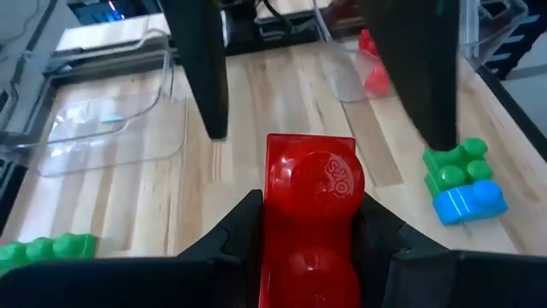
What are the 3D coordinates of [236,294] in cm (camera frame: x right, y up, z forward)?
(-0.8, -2.9, 5.9)

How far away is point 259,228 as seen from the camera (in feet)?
0.273

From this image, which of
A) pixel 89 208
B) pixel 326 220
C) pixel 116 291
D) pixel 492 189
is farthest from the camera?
pixel 89 208

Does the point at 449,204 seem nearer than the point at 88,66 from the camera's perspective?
Yes

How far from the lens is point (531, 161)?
0.354 metres

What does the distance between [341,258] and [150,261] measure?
0.057 meters

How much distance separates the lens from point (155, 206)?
371mm

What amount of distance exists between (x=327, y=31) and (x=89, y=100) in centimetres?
44.4

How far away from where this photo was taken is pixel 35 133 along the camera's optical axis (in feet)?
1.457

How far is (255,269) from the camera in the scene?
3.25 inches

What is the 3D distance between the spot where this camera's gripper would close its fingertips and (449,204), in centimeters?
27.0

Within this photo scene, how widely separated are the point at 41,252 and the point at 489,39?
0.656m

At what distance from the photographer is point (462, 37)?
451mm

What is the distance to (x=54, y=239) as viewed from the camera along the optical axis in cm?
33.0

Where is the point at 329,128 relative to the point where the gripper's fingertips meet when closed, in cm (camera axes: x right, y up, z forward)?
(7.0, 6.0, 30.0)

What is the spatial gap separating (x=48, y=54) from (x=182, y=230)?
0.470 meters

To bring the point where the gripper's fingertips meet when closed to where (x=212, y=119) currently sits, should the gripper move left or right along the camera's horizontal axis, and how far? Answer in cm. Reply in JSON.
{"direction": "left", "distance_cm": 3.0}

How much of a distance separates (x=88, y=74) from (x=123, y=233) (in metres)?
0.336

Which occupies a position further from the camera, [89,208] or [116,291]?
[89,208]

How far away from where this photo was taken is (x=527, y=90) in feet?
4.935

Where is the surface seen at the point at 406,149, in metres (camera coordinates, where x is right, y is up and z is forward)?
(0.181, 0.010, 0.381)

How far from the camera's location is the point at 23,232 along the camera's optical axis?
14.47 inches

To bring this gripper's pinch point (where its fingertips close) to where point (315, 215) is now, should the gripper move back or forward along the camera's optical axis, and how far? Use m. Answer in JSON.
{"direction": "back", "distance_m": 0.035}

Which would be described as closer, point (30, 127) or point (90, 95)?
point (30, 127)

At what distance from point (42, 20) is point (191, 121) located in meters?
2.797

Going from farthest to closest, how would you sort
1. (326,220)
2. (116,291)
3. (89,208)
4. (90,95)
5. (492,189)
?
1. (90,95)
2. (89,208)
3. (492,189)
4. (326,220)
5. (116,291)

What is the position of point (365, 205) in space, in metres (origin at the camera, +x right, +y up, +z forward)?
(0.029, -0.016, 0.088)
